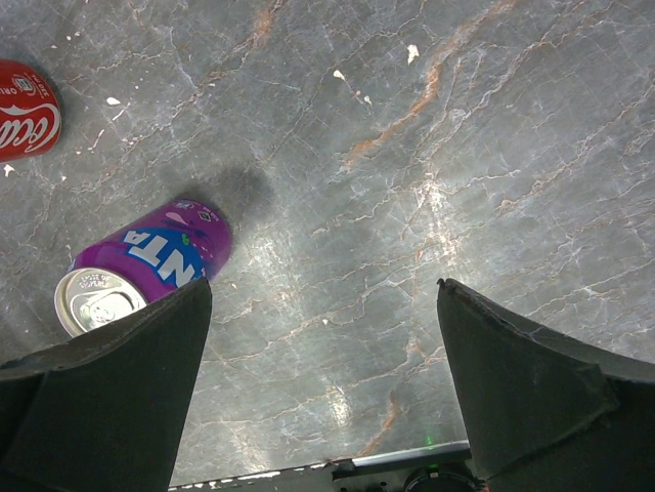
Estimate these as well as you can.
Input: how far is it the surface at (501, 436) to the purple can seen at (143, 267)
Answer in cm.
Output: About 18.1cm
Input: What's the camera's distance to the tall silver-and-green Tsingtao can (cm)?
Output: Not found
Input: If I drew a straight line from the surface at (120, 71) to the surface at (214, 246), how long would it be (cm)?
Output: About 13.7cm
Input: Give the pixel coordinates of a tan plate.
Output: Tan plate not visible
